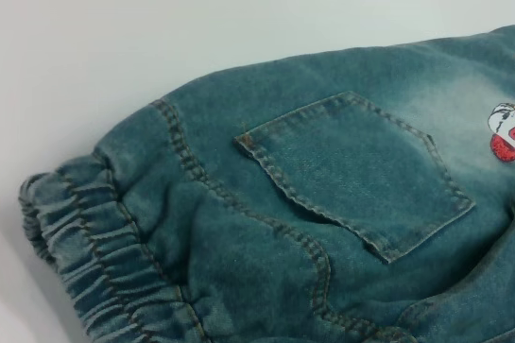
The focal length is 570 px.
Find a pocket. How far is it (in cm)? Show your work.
Position in the image: (353, 175)
Endpoints: (281, 116), (445, 226)
Size in the image = √((445 − 281)² + (226 − 116)²) = 197 px
Actual size ≈ 11.7 cm
Depth = focal length × actual size / size in the image = 570 × 11.7 / 197 = 33.9 cm
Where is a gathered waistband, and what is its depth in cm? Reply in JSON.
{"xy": [109, 274], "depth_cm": 24.7}
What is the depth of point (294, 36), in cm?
42.6
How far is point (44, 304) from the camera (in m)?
0.243
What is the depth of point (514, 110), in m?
0.458
